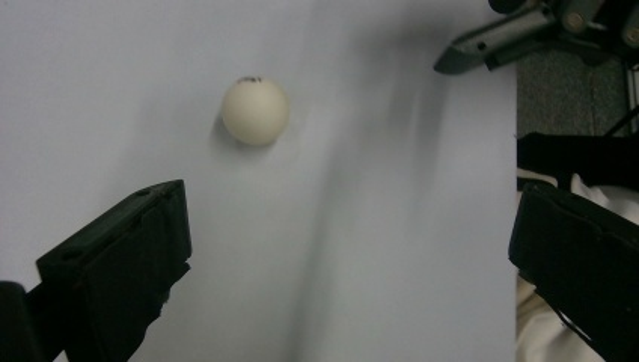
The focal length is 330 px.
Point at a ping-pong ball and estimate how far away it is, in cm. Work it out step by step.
Pixel: (256, 100)
Edge pixels: (255, 77), (255, 145)
Apparent size = 145 - 77 = 68 px
Real size: about 3.8 cm
Depth = focal length * real size / apparent size = 330 * 3.8 / 68 = 18.4 cm
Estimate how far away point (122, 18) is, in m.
0.229
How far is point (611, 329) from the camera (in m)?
0.066
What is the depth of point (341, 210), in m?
0.207
